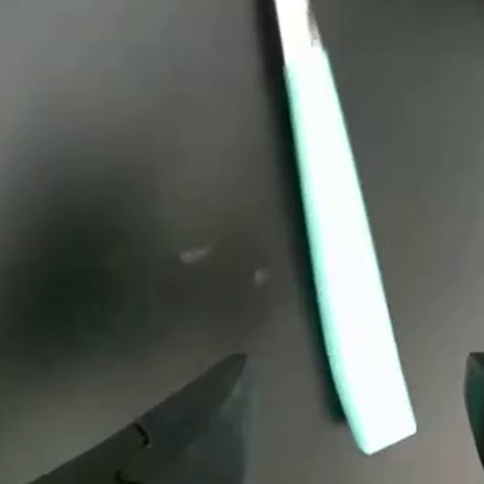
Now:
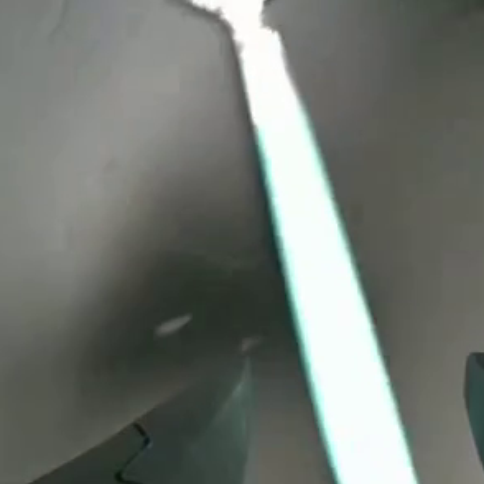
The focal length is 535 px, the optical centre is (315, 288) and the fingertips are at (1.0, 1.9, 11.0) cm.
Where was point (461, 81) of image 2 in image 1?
[445, 46]
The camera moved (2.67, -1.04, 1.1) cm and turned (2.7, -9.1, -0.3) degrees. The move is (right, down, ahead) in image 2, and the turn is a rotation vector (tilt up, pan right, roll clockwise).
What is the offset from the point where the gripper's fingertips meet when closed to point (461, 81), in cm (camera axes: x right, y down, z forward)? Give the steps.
Same point in image 1: (445, 46)
Lens distortion: small
Corrected for the turn = (445, 46) rotated by (-2.7, 9.1, 0.3) degrees = (537, 65)
Shift in x = 537 - 461 = 76 px
Pixels from centre = 537 - 315 = 222 px
Depth = (focal length * move right - pixels from centre * move ahead) / shift = (535 * 2.67 - 222 * 1.1) / 76 = (1428.45 - 244.2) / 76 = 1184.25 / 76 = 15.6 cm
Right of the camera = (x - centre x) * depth / focal length = (461 - 315) * 15.6 / 535 = 4.3 cm
Down from the camera = (y - centre y) * depth / focal length = (81 - 288) * 15.6 / 535 = -6.0 cm
Offset = (right, down, depth) - fingertips = (4.3, -6.0, 15.6) - (1.0, 1.9, 11.0) = (3.3, -7.9, 4.6) cm
Between the fingers? no
